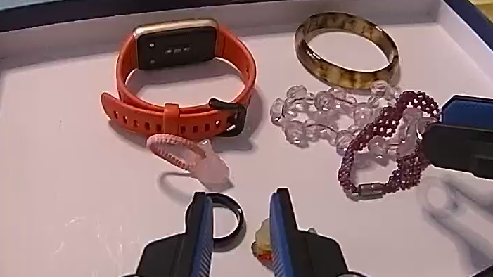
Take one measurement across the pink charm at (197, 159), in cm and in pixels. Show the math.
Real span ≈ 3.5 cm
Edge pixels: (158, 134), (230, 181)
Apparent span = √((230 - 158)² + (181 - 134)²) = 86 px
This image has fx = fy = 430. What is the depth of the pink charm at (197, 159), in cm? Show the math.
Distance = focal length · real span / apparent span = 430 · 3.5 / 86 = 17.5 cm
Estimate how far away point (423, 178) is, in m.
0.19
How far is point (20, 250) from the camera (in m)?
0.14
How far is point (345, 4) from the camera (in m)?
0.27
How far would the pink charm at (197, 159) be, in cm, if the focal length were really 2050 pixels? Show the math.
Distance = focal length · real span / apparent span = 2050 · 3.5 / 86 = 83.4 cm
